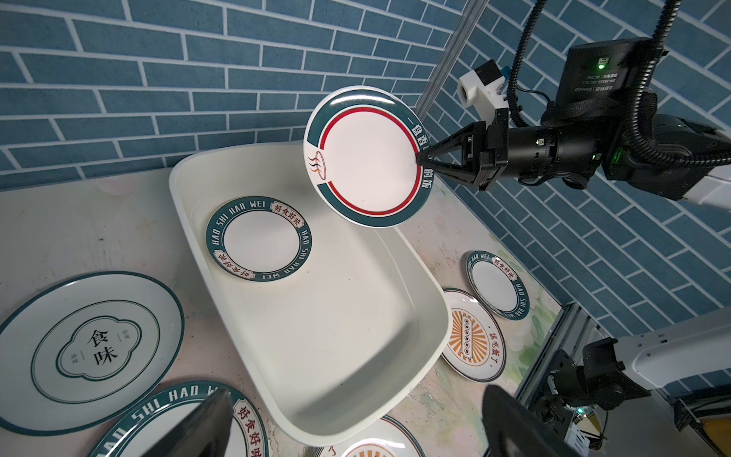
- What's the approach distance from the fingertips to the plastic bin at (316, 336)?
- About 247 mm.
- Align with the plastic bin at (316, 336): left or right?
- From what I can see, left.
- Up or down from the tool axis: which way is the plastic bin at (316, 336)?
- It's down.
